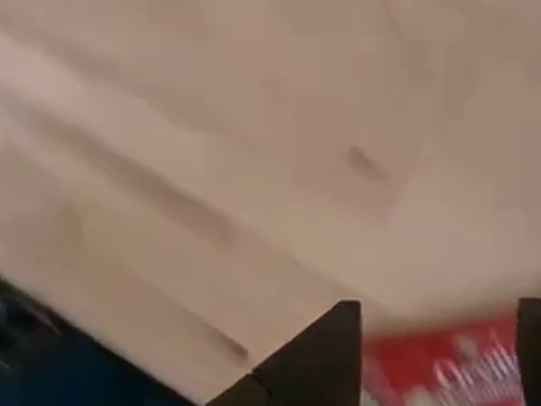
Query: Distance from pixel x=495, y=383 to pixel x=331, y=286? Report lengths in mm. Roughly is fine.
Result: ~96mm.
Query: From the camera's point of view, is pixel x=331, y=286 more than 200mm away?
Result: Yes.
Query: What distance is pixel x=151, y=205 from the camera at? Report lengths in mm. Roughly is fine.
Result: ~353mm.
